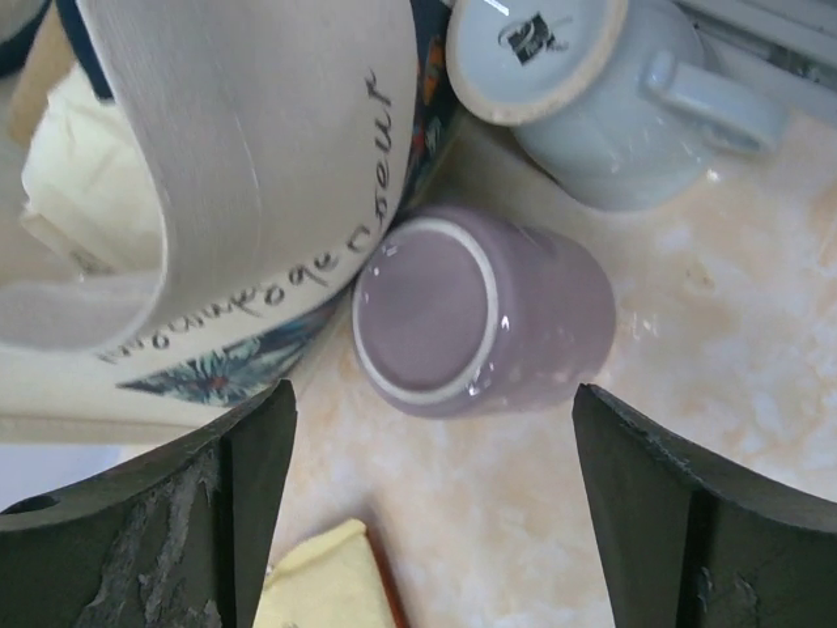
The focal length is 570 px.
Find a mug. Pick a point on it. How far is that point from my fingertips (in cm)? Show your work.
Where the fingertips would meet: at (435, 396), depth ≈ 14.9 cm
Mug: at (578, 71), depth ≈ 17.2 cm
Forward = object depth - fingertip depth = 17.2 - 14.9 = 2.3 cm
Right of the fingertips ≈ 4.3 cm
Down from the fingertips ≈ -9.6 cm
Total distance = sqrt(forward^2 + right^2 + down^2) = sqrt(2.3^2 + 4.3^2 + (-9.6)^2) = 10.8 cm
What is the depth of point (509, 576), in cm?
28.3
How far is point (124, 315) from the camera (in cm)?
13.5
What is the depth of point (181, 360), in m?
0.23
